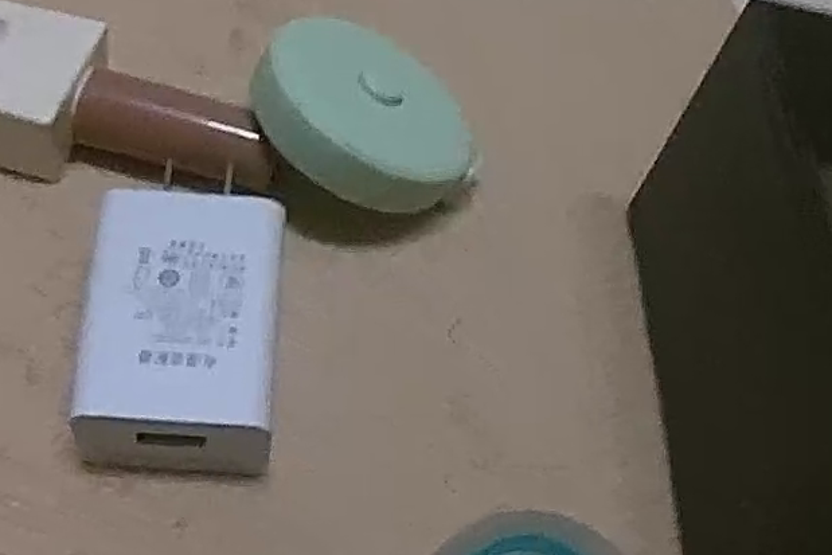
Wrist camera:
Question: Tap the white charger on its side nearest the cream-capped brown tube. Does it scoot right or left as the camera sees it?
Answer: Right

Question: If the white charger and the cream-capped brown tube exchange spots in this image, where does the white charger sit relative to the cream-capped brown tube, left or right?
Answer: Left

Question: If you convert top-origin pixel y to y-up coordinates using y' = height - y, which has the larger y', the cream-capped brown tube or the white charger?
Answer: The cream-capped brown tube

Question: In top-left-origin pixel coordinates, would checking whether the y of the white charger is below the y of the cream-capped brown tube numerically return true?
Answer: No

